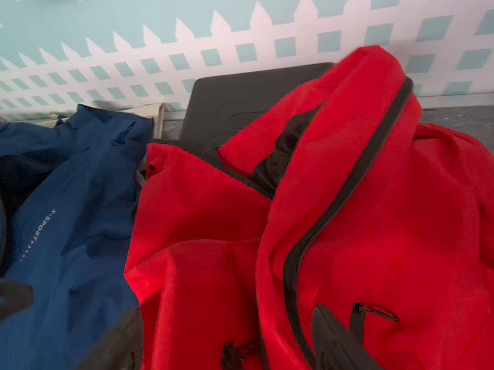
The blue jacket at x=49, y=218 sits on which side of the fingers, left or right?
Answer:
left
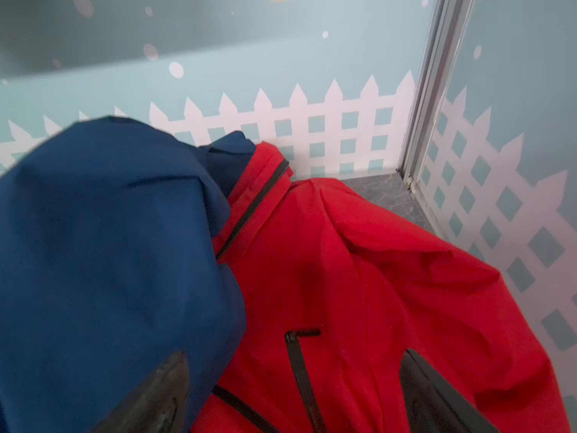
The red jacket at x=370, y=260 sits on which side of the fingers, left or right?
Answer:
right
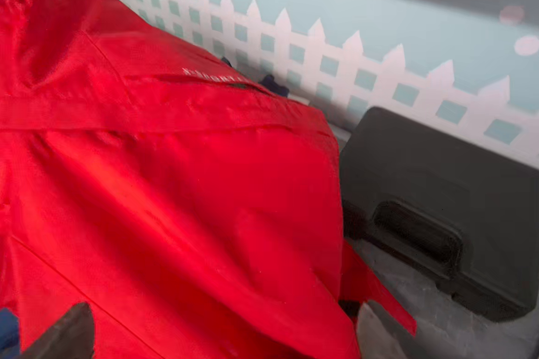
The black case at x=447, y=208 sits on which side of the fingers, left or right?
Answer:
right
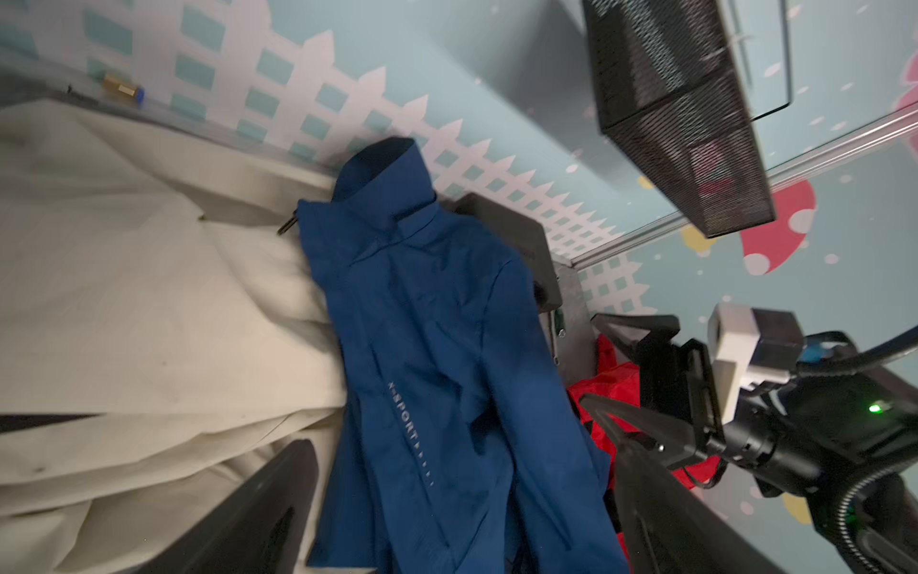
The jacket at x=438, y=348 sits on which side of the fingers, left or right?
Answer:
left
